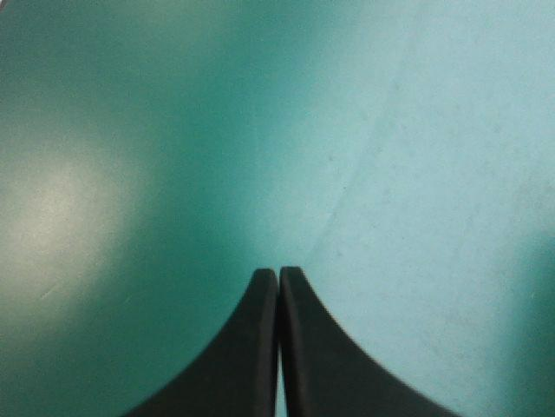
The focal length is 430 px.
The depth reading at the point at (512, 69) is 25.4 centimeters.
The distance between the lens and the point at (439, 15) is 25.2 centimeters.
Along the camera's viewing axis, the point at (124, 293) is 21.9 centimeters out.
